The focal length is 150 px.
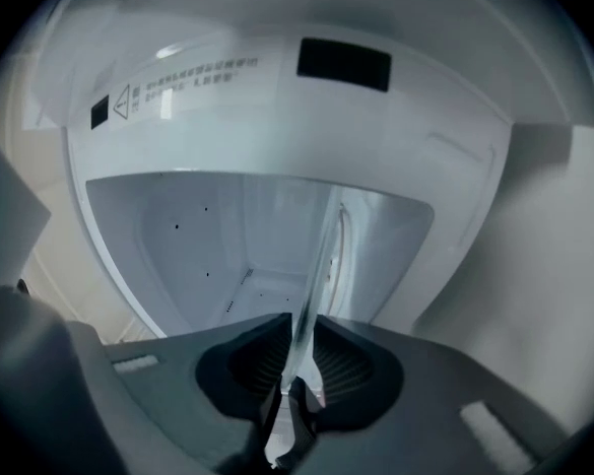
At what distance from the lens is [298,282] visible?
0.363m

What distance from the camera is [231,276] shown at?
29.2cm

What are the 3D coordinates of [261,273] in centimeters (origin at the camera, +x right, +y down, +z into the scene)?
(-8.8, 8.9, 36.6)

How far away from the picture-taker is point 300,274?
14.93 inches

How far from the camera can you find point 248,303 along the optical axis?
299mm

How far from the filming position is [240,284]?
12.79 inches

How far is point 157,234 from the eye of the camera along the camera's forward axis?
12.9 centimetres

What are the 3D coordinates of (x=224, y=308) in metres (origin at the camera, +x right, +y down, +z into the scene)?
(-0.140, 0.135, 0.264)

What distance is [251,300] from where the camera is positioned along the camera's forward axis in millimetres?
308

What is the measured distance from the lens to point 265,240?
0.346 meters

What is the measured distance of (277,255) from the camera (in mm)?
363
